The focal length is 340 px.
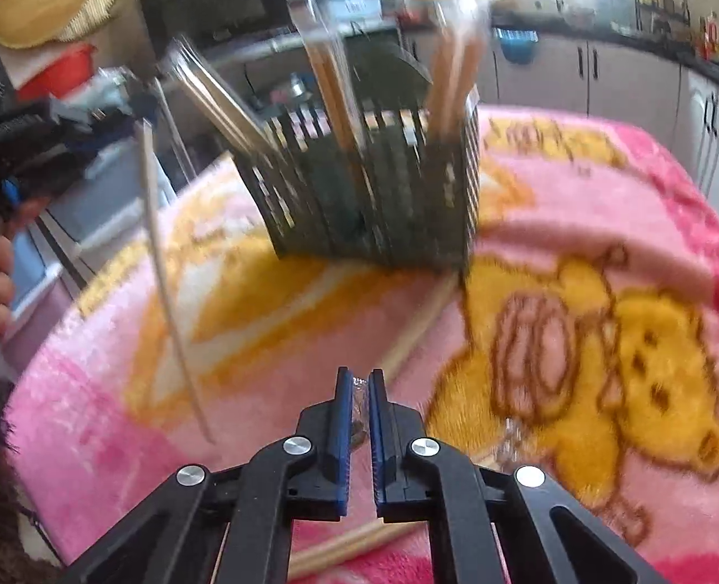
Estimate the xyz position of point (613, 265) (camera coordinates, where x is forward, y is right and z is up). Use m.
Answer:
(0.213, 0.198, 0.021)

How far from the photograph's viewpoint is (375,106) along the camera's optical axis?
0.223m

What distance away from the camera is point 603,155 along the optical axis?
344 millimetres

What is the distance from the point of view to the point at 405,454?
77mm

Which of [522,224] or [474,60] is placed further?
[522,224]

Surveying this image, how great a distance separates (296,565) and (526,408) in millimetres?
144

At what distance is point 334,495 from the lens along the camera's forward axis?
2.56 inches

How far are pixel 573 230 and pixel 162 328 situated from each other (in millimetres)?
365

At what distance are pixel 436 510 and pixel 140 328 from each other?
0.317 metres

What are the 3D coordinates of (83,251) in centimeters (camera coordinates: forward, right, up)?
(64.1, -68.8, 10.3)

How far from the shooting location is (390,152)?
19.2cm

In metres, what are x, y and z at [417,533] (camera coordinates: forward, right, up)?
(0.128, 0.027, -0.112)

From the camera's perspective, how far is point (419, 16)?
3.749 ft

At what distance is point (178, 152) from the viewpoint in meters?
0.726

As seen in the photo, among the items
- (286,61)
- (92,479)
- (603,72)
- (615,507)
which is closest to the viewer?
(615,507)

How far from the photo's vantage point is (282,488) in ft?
0.208

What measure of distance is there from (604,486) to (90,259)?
1003mm

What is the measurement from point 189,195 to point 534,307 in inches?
20.70

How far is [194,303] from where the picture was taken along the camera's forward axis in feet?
0.945

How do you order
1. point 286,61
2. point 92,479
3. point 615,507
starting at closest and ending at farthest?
point 615,507
point 92,479
point 286,61

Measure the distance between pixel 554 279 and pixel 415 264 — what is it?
106 millimetres

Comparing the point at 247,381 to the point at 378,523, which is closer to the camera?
the point at 378,523
